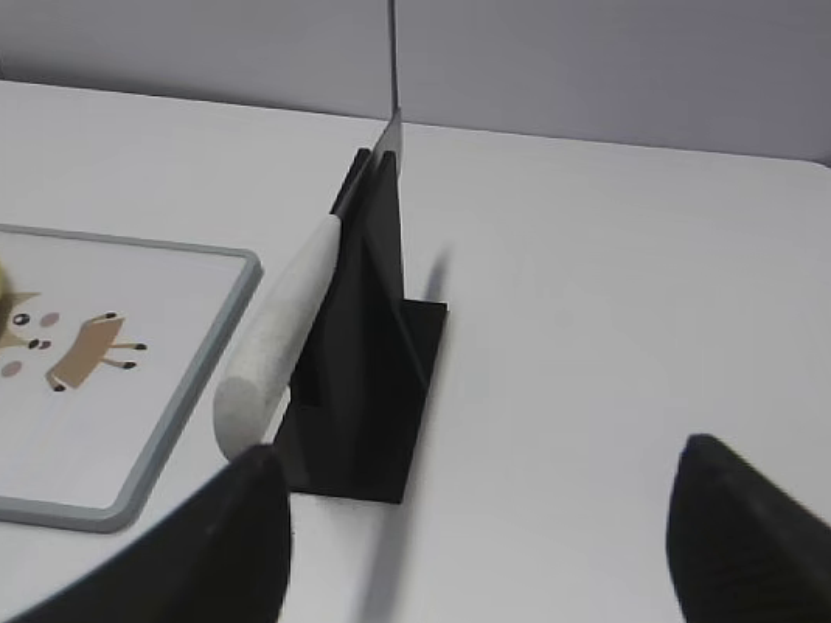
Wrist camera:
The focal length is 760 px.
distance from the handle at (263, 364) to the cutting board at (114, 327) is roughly 10.3 inches
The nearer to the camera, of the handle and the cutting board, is the handle.
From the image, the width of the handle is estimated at 0.8 inches.
